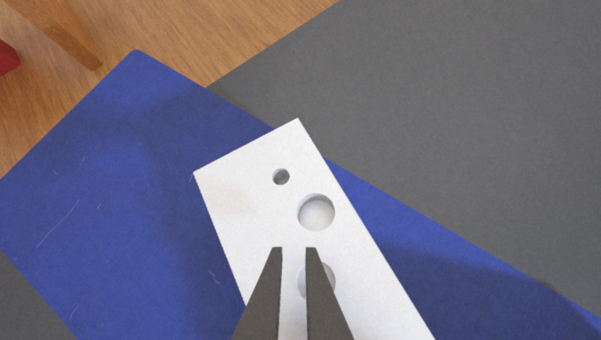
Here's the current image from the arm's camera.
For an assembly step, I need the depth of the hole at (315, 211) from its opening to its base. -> 2cm
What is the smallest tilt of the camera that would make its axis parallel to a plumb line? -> 21 degrees
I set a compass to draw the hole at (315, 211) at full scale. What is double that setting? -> 2cm
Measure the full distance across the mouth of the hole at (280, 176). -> 1cm
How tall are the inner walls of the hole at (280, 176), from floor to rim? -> 2cm
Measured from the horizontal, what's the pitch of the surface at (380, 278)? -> 0 degrees
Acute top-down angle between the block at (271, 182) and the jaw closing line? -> 62 degrees
